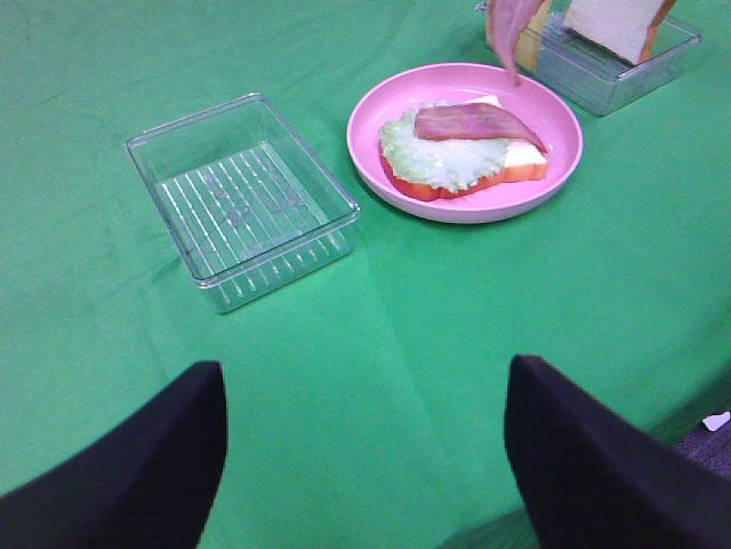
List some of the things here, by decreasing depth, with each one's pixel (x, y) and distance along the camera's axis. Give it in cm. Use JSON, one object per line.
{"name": "clear plastic tray", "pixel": [586, 73], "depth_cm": 55.8}
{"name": "pink plate", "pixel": [540, 108], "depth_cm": 54.7}
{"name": "ham slice", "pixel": [480, 120], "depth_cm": 51.8}
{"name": "clear plastic tray", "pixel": [250, 211], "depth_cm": 50.2}
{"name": "bread slice", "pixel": [523, 161], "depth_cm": 49.6}

